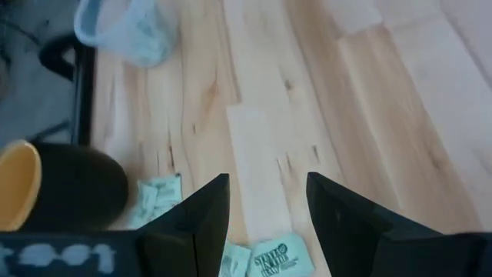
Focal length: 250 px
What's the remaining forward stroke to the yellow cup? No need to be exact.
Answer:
Roughly 12 cm ahead of the tips.
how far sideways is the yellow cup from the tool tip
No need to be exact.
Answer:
23 cm left.
